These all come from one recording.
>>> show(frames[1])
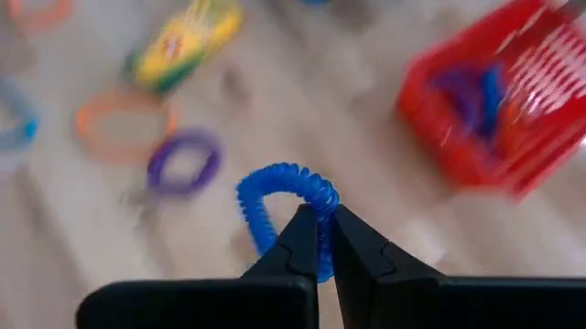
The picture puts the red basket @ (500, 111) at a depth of 23.1 centimeters.
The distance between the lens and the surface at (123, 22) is 24.5 centimeters.
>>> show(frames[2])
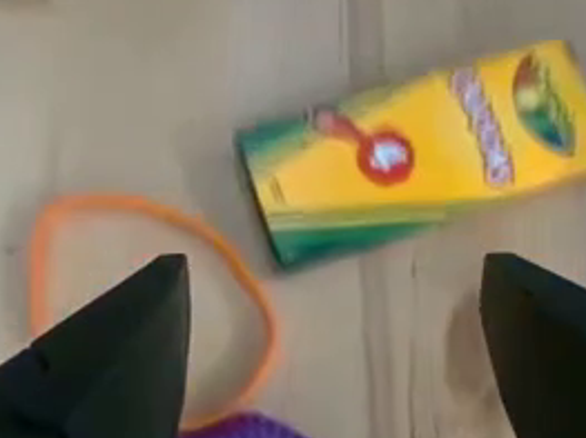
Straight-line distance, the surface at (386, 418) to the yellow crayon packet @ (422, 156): 6.7 centimeters.
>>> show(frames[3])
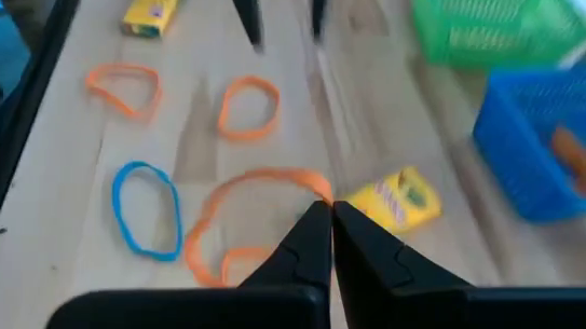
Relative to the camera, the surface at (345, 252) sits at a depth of 8.3 centimeters.
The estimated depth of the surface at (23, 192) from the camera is 23.2 centimeters.
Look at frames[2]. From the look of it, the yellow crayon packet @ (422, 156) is 18.6 centimeters from the camera.
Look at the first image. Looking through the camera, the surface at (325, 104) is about 24.8 centimeters away.
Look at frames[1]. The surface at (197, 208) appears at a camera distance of 21.2 centimeters.
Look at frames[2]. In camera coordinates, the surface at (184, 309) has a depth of 9.6 centimeters.
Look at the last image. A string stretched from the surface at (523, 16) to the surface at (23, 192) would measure 50.2 centimeters.
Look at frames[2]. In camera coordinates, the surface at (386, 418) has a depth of 18.5 centimeters.
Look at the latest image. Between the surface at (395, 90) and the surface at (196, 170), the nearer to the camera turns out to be the surface at (196, 170).
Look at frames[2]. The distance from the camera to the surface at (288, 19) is 20.3 centimeters.
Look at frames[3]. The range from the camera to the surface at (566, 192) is 20.3 centimeters.
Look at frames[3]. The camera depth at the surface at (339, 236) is 8.6 centimeters.
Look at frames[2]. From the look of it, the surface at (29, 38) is 19.1 centimeters from the camera.
